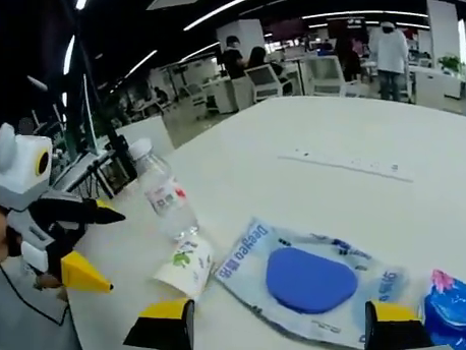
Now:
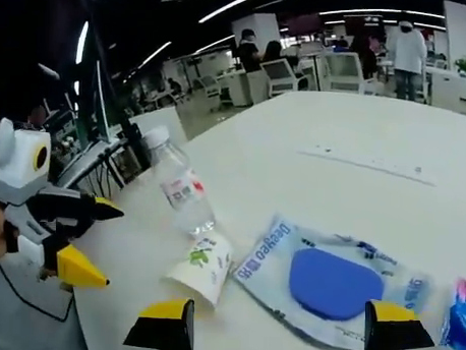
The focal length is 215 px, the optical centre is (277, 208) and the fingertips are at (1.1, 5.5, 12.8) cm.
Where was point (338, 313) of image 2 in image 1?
[313, 307]
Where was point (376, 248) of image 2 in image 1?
[351, 245]
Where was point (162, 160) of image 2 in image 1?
[147, 170]
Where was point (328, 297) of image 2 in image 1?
[304, 293]
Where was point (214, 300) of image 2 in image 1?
[196, 299]
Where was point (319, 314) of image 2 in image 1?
[295, 309]
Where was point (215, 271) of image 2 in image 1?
[196, 271]
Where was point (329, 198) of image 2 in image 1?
[306, 200]
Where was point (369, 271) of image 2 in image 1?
[343, 266]
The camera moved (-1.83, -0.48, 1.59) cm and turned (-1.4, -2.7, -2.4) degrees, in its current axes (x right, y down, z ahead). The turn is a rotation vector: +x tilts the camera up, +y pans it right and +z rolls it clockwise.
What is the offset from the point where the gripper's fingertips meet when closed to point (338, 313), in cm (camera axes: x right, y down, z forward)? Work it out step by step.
Match in image 1: (313, 307)
Lens distortion: too large to triangulate
Estimated depth ≈ 18.9 cm
Right of the camera ≈ 6.0 cm
Down from the camera ≈ 10.4 cm
From the fingertips = (right, down, depth) - fingertips = (6.0, 10.4, 18.9) - (1.1, 5.5, 12.8) = (4.9, 4.9, 6.1) cm
If I closed now, would that point be between the fingertips? no
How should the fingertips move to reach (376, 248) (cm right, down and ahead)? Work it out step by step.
Match in image 1: (351, 245)
Lens distortion: too large to triangulate
Estimated depth ≈ 24.9 cm
Right of the camera ≈ 12.6 cm
Down from the camera ≈ 5.1 cm
From the fingertips = (right, down, depth) - fingertips = (12.6, 5.1, 24.9) - (1.1, 5.5, 12.8) = (11.5, -0.4, 12.1) cm
If I closed now, would that point be between the fingertips? no
